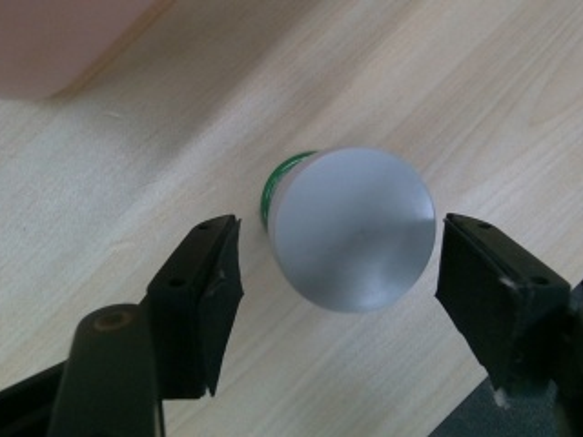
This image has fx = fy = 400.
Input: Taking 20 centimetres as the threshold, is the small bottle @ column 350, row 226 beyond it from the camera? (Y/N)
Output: N
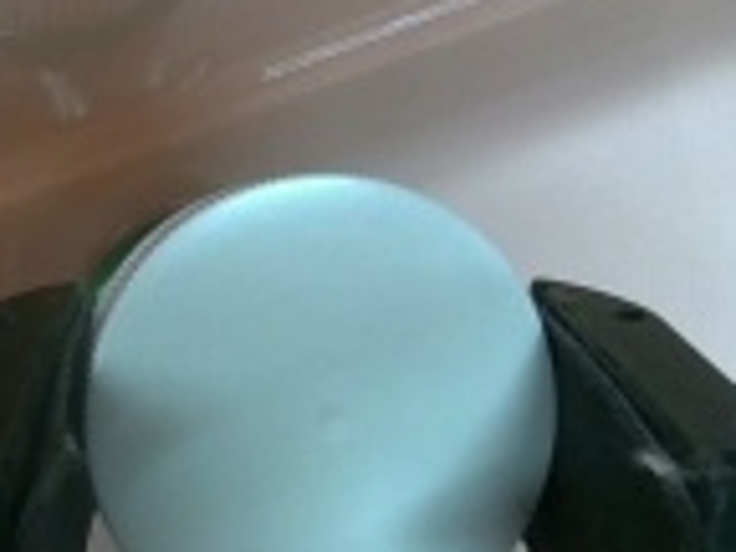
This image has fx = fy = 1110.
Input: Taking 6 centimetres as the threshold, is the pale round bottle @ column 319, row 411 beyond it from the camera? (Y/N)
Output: Y
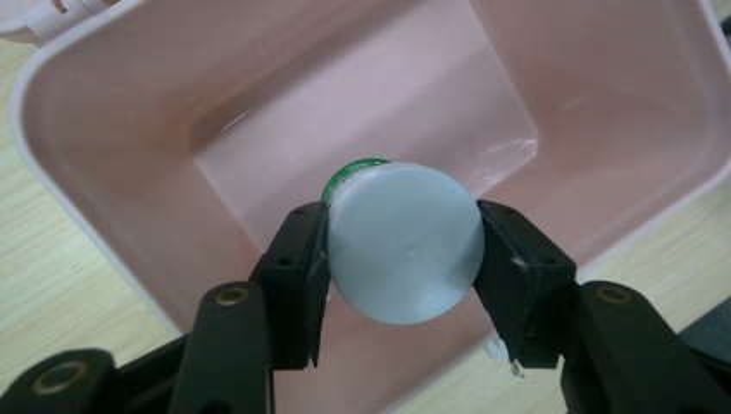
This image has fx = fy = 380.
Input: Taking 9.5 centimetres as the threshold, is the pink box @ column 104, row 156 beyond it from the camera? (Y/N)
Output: Y
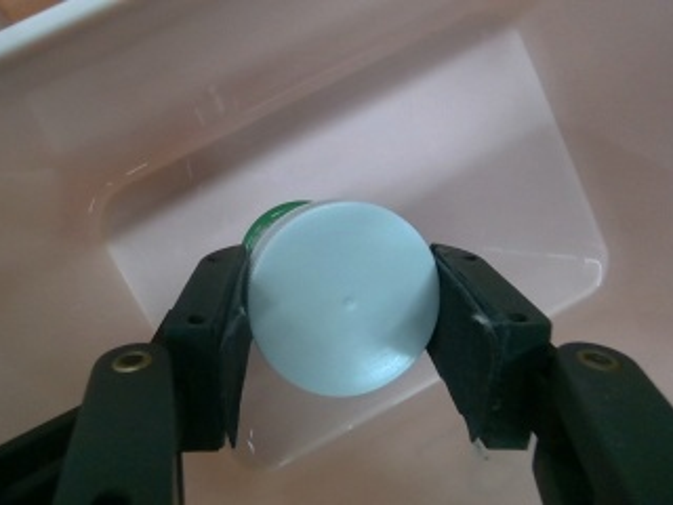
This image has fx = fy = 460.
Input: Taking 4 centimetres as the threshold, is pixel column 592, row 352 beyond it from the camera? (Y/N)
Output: Y
